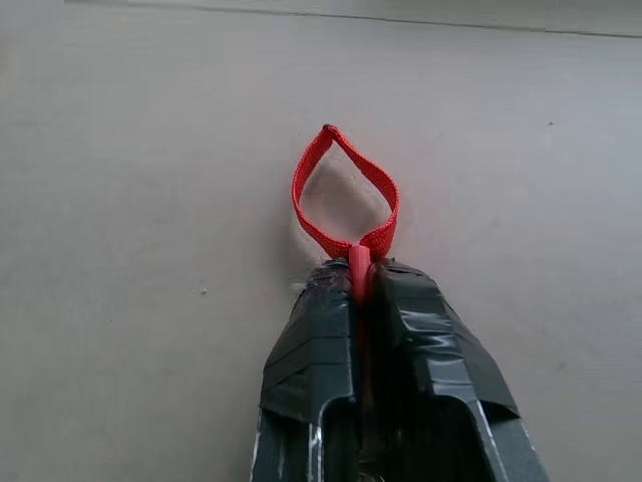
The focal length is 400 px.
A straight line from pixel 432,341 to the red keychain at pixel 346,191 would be 76 mm long.
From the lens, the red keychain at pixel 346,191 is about 132 mm away.
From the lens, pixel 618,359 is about 93 mm away.
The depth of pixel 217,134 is 154 mm.
